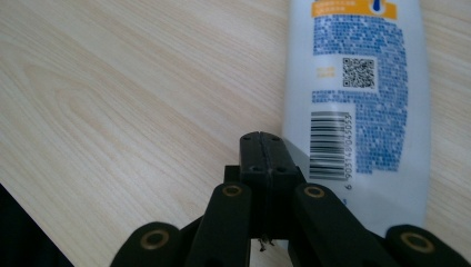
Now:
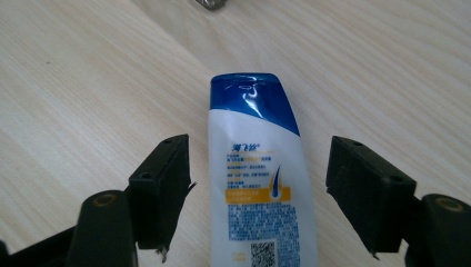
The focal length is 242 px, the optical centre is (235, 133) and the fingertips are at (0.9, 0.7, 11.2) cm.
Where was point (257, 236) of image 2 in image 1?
[351, 50]
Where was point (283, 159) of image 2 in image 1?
out of view
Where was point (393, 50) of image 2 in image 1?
out of view
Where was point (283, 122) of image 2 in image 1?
out of view
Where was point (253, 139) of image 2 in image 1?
out of view
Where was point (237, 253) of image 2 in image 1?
[324, 68]
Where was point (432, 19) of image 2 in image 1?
out of view
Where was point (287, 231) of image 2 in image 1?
[391, 53]
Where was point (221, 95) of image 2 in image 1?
out of view
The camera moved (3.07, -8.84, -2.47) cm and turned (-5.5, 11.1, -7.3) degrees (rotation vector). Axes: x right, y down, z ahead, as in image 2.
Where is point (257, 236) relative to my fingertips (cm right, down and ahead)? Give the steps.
Match in image 1: (351, 50)
Lens distortion: small
Corrected for the turn = (351, 50) rotated by (5.5, -11.1, 7.3) degrees = (311, 43)
Shift in y = 43 - 236 = -193 px
Pixels from centre = 43 - 133 = -90 px
Depth = (focal length * move down - pixels from centre * move ahead) / shift = (242 * (-8.84) - (-90) * (-2.47)) / (-193) = (-2139.28 - 222.3) / (-193) = -2361.58 / (-193) = 12.2 cm
Right of the camera = (x - centre x) * depth / focal length = (257 - 235) * 12.2 / 242 = 1.1 cm
Down from the camera = (y - centre y) * depth / focal length = (236 - 133) * 12.2 / 242 = 5.2 cm
Offset = (right, down, depth) - fingertips = (1.1, 5.2, 12.2) - (0.9, 0.7, 11.2) = (0.2, 4.5, 1.0) cm
Between the fingers? no
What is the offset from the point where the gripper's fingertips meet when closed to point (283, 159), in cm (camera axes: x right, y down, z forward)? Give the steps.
Match in image 1: out of view, so can't triangulate
Estimated depth ~ 12.9 cm
Right of the camera = (x - centre x) * depth / focal length = (283 - 235) * 12.9 / 242 = 2.6 cm
Down from the camera = (y - centre y) * depth / focal length = (159 - 133) * 12.9 / 242 = 1.4 cm
Offset = (right, down, depth) - fingertips = (2.6, 1.4, 12.9) - (0.9, 0.7, 11.2) = (1.7, 0.7, 1.7) cm
Between the fingers? maybe
